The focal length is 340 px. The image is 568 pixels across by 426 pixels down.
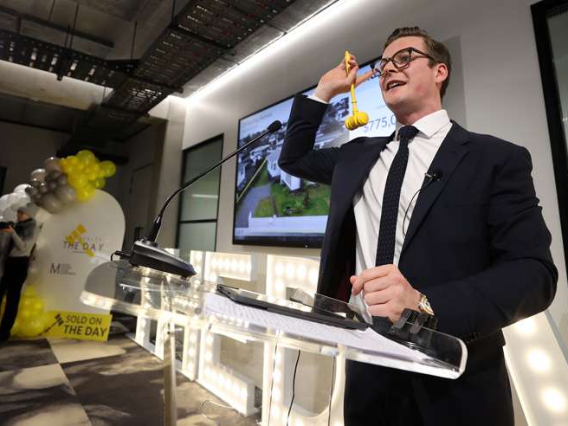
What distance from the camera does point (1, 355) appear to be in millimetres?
3357

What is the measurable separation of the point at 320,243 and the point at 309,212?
0.32m

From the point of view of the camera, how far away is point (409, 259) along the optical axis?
2.72 feet

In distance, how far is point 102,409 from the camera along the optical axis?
7.72 feet

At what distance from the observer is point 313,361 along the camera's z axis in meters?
2.18

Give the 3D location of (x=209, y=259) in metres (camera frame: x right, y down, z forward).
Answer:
(-0.69, 0.43, 3.07)

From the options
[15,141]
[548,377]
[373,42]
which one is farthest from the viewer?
[15,141]

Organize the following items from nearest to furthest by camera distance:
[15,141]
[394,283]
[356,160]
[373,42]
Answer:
[394,283] → [356,160] → [373,42] → [15,141]

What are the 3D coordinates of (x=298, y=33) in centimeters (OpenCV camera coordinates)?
(15, -190, 355)

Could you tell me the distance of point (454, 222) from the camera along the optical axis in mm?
808

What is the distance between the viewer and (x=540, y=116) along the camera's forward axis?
186 cm

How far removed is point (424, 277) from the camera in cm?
81

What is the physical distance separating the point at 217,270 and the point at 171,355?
200cm

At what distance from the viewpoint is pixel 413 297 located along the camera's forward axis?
2.03 feet

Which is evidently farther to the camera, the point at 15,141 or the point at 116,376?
the point at 15,141

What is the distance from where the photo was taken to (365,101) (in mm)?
2624

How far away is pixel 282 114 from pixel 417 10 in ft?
4.77

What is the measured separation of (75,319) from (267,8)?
161 inches

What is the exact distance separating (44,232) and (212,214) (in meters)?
2.11

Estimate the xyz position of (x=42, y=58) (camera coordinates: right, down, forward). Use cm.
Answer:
(-273, -175, 373)

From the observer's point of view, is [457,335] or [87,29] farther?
[87,29]

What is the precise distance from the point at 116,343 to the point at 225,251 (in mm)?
1720
